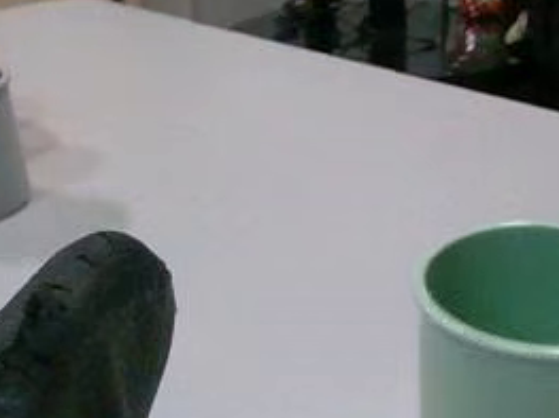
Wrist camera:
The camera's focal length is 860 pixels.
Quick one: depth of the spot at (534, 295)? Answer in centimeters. 29.3 cm.
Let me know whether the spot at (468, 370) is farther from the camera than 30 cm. No.
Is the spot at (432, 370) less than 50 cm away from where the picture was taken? Yes.
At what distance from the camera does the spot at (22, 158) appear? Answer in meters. 0.536 m.
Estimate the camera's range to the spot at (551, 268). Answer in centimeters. 28.7 cm.
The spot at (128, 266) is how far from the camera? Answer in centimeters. 9.4 cm.
